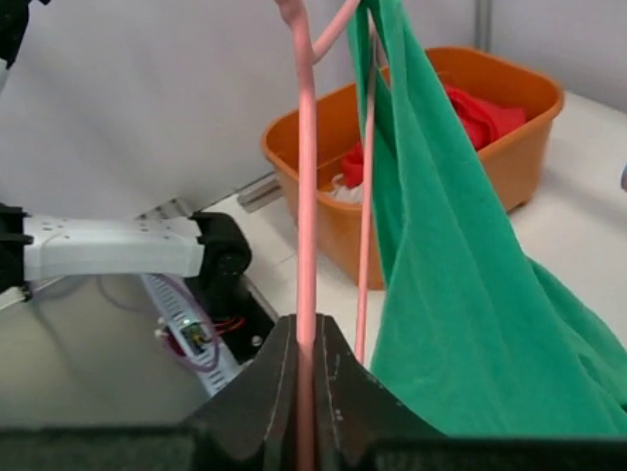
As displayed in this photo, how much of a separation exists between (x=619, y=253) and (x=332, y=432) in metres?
0.77

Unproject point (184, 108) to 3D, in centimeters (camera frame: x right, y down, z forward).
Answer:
(-21.3, -20.8, 91.3)

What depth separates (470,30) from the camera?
117.6 cm

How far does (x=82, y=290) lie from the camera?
86.6cm

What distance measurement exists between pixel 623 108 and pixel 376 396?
3.523ft

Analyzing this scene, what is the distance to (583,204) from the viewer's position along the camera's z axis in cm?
80.8

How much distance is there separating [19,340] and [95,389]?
0.609 ft

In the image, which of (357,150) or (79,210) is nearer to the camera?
(357,150)

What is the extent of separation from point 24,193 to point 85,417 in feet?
1.21

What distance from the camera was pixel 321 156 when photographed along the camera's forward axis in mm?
884

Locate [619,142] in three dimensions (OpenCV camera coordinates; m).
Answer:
(0.497, -0.151, 0.898)

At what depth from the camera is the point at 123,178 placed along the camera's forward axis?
0.92m

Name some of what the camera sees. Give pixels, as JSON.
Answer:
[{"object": "pink wire", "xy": [305, 195]}]

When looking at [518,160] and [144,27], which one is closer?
[518,160]

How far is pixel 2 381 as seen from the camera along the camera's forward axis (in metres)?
0.75

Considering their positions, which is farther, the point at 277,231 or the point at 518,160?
the point at 277,231

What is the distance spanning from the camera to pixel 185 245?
645mm

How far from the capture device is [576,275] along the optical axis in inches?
28.14
